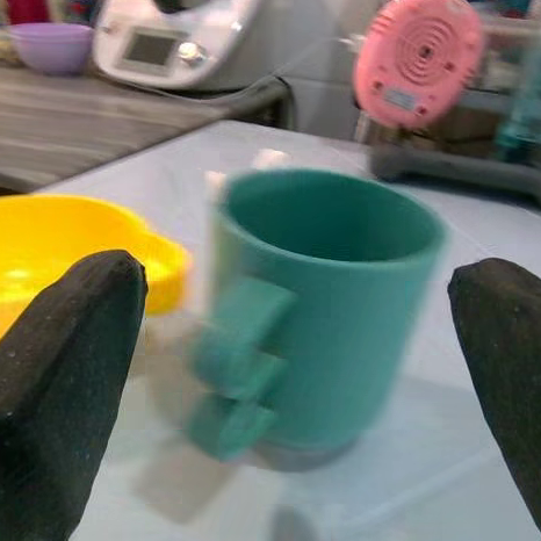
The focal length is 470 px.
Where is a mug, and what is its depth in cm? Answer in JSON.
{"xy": [262, 363], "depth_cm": 14.6}
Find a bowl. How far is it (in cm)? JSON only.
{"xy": [53, 48], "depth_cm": 83.8}
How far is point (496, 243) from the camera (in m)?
0.385
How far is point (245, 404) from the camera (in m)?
0.144
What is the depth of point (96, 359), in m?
0.074
